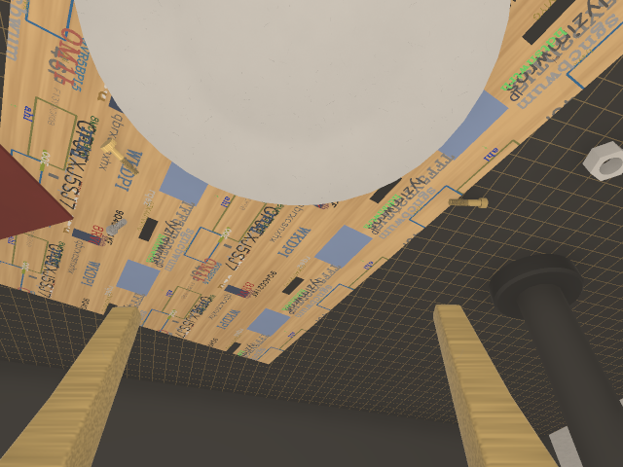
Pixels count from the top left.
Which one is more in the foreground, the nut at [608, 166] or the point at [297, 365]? the nut at [608, 166]
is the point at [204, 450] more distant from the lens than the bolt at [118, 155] yep
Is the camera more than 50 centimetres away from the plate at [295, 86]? nope
